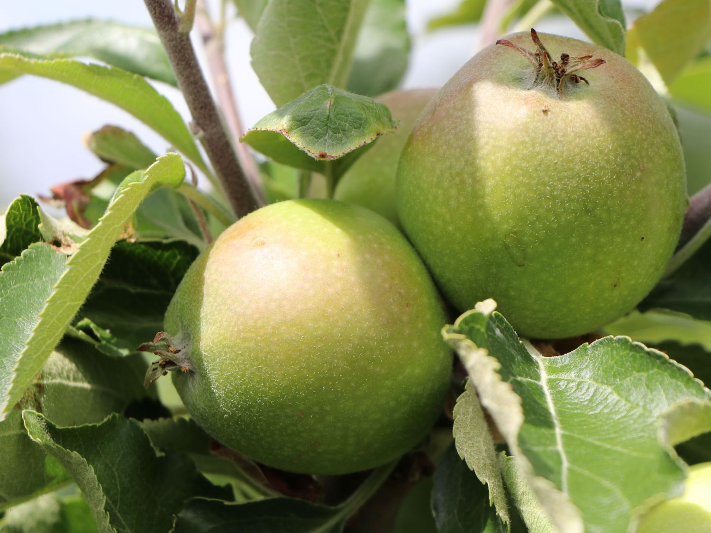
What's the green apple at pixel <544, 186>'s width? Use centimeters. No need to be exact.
6 cm
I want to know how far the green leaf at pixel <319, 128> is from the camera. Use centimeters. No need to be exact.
22 cm
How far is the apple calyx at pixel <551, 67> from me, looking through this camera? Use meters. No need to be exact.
0.22 m
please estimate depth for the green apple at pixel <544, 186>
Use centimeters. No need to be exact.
22 cm
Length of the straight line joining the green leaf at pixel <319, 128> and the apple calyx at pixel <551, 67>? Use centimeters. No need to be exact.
5 cm
